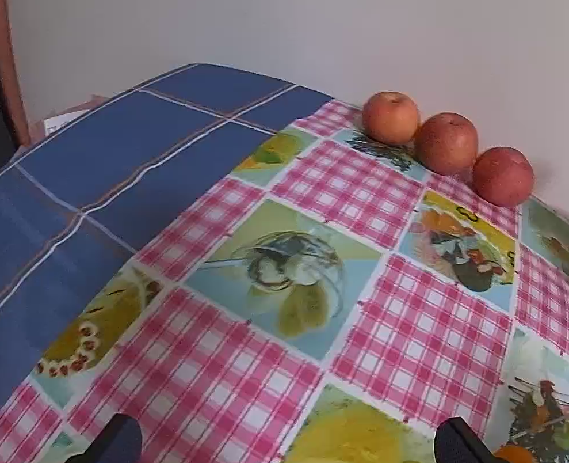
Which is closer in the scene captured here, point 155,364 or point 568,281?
point 155,364

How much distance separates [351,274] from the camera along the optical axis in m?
0.268

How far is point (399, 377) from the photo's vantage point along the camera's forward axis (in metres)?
0.212

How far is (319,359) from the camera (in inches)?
8.50

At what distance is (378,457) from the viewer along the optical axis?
0.566 ft

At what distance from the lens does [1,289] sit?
0.228 m

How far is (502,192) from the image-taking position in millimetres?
348

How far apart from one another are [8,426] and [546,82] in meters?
0.631

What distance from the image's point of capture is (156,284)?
24.5 centimetres

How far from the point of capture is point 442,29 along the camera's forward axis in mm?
377

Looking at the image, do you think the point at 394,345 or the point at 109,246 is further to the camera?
the point at 109,246

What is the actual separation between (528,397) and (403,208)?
0.668 feet

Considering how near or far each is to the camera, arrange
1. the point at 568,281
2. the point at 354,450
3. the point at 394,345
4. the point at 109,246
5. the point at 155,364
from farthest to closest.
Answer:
the point at 568,281
the point at 109,246
the point at 394,345
the point at 155,364
the point at 354,450

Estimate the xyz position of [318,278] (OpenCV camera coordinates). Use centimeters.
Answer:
(2.5, 3.5, 26.3)

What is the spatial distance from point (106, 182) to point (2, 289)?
14.8 cm

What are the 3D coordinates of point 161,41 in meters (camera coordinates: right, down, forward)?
(-0.233, -0.388, 0.599)

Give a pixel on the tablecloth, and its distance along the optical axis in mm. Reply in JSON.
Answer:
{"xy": [222, 380], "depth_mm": 200}

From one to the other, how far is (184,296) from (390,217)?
0.193 metres
